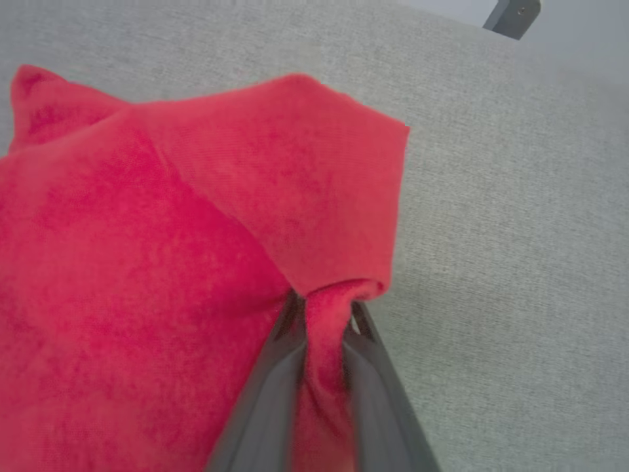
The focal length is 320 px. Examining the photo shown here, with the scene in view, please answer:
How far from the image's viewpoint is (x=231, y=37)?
217mm

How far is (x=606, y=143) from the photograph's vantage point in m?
0.226

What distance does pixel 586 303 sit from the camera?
181 mm

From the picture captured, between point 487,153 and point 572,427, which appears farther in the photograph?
point 487,153

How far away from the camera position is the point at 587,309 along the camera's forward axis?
0.180m

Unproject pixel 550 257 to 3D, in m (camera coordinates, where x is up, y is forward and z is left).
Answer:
(-0.013, 0.187, -0.141)

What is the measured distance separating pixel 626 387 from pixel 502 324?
85 millimetres

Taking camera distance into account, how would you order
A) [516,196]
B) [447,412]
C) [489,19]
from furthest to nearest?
[489,19] → [516,196] → [447,412]

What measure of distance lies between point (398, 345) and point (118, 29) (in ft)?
0.837

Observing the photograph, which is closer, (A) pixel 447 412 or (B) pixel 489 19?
(A) pixel 447 412

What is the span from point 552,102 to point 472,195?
112 mm

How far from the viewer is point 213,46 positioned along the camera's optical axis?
0.697 ft

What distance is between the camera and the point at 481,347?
6.53 inches

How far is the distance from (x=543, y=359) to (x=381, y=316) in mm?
95

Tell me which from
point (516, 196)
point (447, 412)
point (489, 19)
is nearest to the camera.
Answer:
point (447, 412)

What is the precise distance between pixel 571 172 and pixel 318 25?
19.7cm

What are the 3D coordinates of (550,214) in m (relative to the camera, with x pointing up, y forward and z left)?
(0.013, 0.196, -0.146)

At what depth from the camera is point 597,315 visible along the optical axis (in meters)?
0.180

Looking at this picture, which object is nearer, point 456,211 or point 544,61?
point 456,211

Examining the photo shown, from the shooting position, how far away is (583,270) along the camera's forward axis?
0.615ft

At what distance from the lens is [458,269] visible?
177mm

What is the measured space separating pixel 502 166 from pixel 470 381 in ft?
0.435

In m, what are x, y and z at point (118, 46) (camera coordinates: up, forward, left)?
(0.116, 0.205, 0.120)
